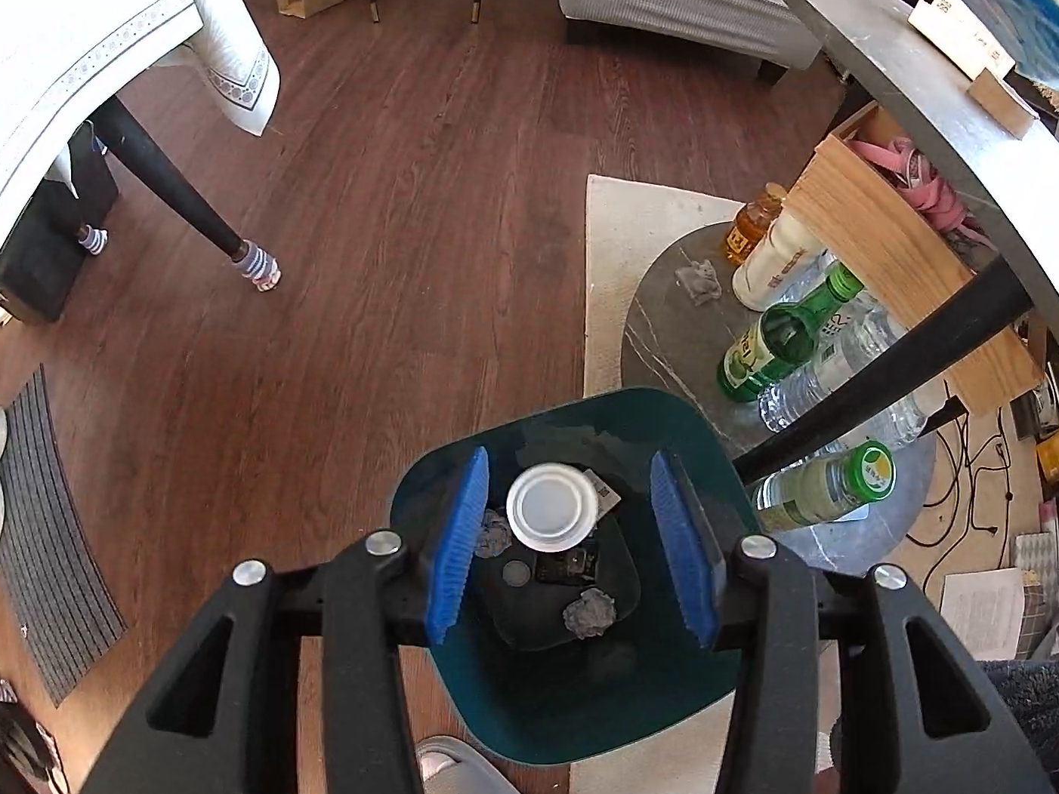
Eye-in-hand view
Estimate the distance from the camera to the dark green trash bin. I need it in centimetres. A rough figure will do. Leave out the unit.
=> 23
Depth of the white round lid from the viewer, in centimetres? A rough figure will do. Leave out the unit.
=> 12
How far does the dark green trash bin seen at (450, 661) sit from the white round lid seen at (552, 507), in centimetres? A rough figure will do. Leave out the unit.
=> 20
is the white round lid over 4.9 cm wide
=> No
